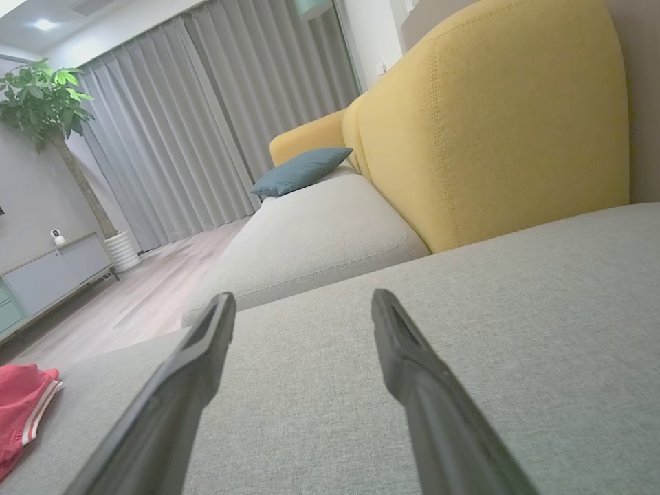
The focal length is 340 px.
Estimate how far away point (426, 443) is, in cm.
6.8
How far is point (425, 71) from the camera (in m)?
0.52
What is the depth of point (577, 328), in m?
0.25
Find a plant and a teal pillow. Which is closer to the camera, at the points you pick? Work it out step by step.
Plant: at (40, 108), depth ~ 282.1 cm
Teal pillow: at (300, 172), depth ~ 173.1 cm
Depths: 173.1 < 282.1
Answer: teal pillow
